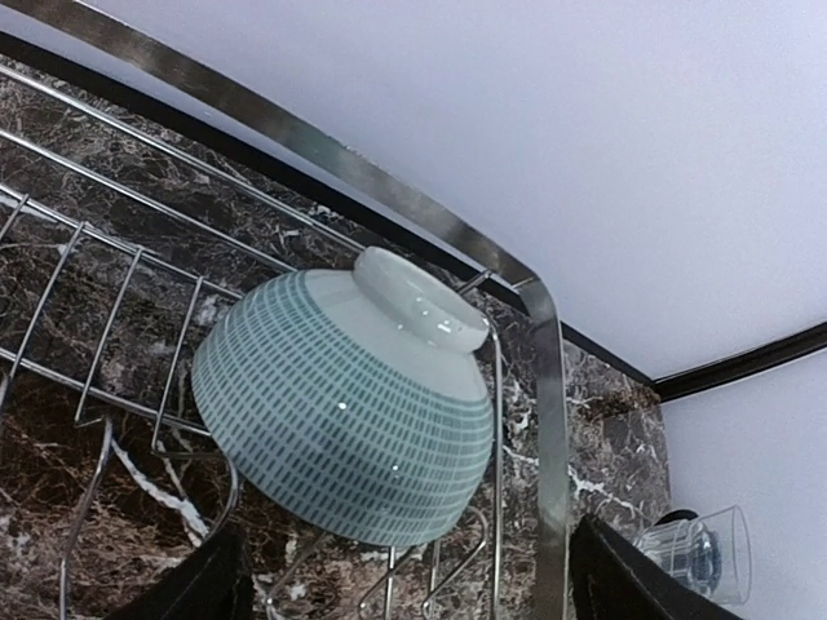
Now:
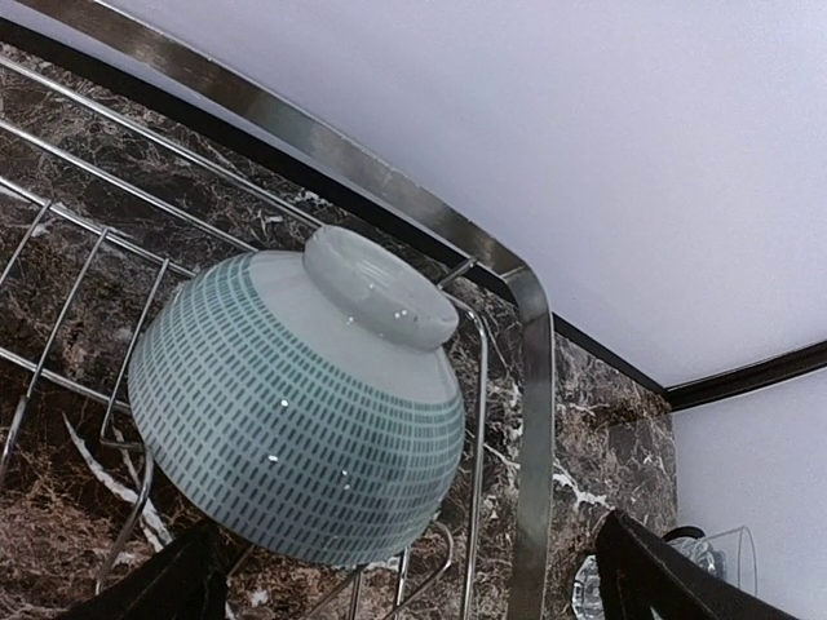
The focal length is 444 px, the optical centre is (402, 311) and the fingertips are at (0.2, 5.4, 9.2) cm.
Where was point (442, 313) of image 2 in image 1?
[476, 322]
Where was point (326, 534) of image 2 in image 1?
[393, 517]
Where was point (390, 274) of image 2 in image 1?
[427, 288]
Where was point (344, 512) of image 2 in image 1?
[409, 497]
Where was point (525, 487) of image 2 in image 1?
[544, 474]
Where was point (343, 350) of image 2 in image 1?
[400, 357]
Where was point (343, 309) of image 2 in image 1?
[394, 319]
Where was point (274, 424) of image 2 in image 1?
[352, 424]
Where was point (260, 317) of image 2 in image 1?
[328, 331]
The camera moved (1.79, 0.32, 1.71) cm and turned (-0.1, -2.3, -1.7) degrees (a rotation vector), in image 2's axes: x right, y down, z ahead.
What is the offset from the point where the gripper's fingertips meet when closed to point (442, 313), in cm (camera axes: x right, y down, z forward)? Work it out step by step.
In image 1: (476, 322)
Lens distortion: small
Corrected for the turn = (476, 322) rotated by (0.1, 2.3, 1.7) degrees = (494, 324)
Parallax in x = 494 - 442 = 52 px
Pixels from centre = 494 - 402 = 92 px
Depth = (focal length × move right - pixels from centre × move ahead) / parallax = (444 × 1.79 - 92 × 1.71) / 52 = (794.76 - 157.32) / 52 = 637.44 / 52 = 12.3 cm
Right of the camera = (x - centre x) × depth / focal length = (442 - 402) × 12.3 / 444 = 1.1 cm
Down from the camera = (y - centre y) × depth / focal length = (313 - 311) × 12.3 / 444 = 0.1 cm
Offset = (right, down, depth) - fingertips = (1.1, 0.1, 12.3) - (0.2, 5.4, 9.2) = (0.9, -5.3, 3.1) cm
Between the fingers? no
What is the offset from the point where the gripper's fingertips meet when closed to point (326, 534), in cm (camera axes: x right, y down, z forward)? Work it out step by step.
In image 1: (393, 517)
Lens distortion: large, but it mostly cancels out here
Corrected for the turn = (393, 517) rotated by (0.1, 2.3, 1.7) degrees = (405, 516)
Parallax in x = 405 - 326 = 79 px
Pixels from centre = 405 - 402 = 3 px
Depth = (focal length × move right - pixels from centre × move ahead) / parallax = (444 × 1.79 - 3 × 1.71) / 79 = (794.76 - 5.13) / 79 = 789.63 / 79 = 10.0 cm
Right of the camera ≈ -1.9 cm
Down from the camera ≈ 5.5 cm
Offset = (right, down, depth) - fingertips = (-1.9, 5.5, 10.0) - (0.2, 5.4, 9.2) = (-2.1, 0.1, 0.8) cm
Between the fingers? maybe
